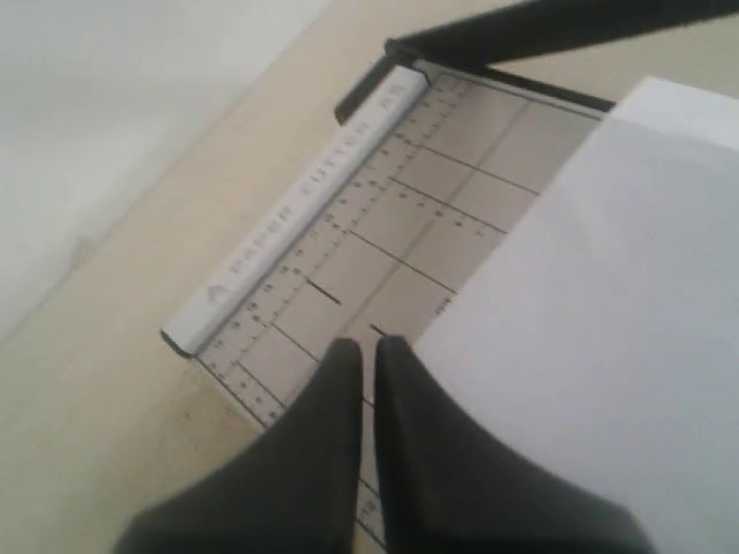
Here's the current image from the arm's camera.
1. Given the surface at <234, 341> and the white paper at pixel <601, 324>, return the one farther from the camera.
surface at <234, 341>
